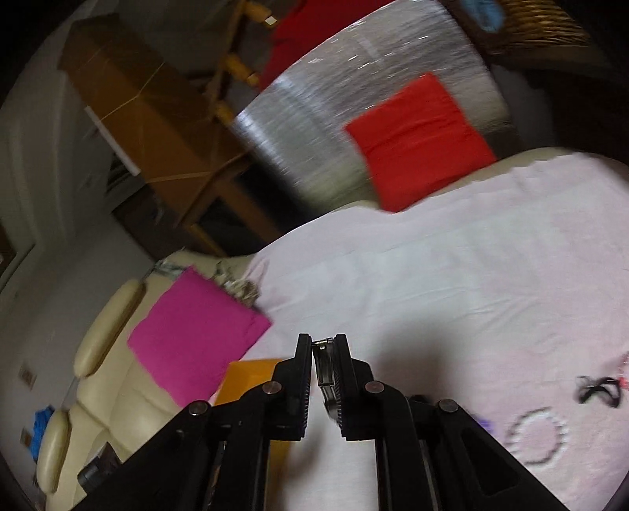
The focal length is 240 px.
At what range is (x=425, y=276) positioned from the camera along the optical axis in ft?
1.22

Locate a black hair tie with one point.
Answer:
(598, 389)

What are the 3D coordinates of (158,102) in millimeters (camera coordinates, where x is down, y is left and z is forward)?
(-762, 695, 666)

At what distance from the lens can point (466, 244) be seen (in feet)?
1.14

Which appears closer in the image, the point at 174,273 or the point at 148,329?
the point at 148,329

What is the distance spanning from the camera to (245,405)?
63 mm

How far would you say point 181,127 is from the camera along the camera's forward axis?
74.8cm

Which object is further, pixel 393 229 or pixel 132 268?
pixel 132 268

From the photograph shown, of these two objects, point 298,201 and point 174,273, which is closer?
point 174,273

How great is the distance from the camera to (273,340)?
56.8cm

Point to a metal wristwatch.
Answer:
[325,374]

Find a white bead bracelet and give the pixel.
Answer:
(537, 434)

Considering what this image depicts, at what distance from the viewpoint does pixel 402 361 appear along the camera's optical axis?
0.952 feet

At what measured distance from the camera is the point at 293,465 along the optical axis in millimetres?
270

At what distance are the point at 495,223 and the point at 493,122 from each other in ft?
1.96

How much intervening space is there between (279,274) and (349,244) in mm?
241

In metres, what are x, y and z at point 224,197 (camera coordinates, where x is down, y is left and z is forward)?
(-0.323, 0.378, 0.888)

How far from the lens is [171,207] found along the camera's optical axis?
3.248 feet

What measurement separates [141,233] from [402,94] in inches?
176.21

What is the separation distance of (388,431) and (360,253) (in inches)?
19.28
